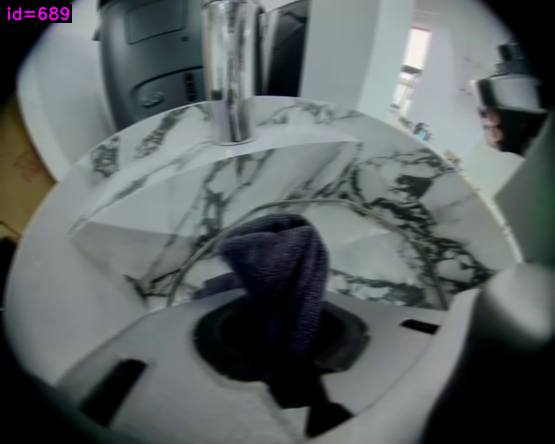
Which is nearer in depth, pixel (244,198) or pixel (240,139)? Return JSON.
{"value": "pixel (240,139)"}
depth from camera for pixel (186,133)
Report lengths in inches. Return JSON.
{"value_in": 4.5}
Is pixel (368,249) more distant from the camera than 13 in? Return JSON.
{"value": false}
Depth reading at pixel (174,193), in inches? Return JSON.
{"value_in": 3.5}
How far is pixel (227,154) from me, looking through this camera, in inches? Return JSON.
{"value_in": 3.9}
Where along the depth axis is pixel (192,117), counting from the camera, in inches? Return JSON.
{"value_in": 4.2}
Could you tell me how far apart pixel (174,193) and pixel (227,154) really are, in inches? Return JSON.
{"value_in": 2.1}
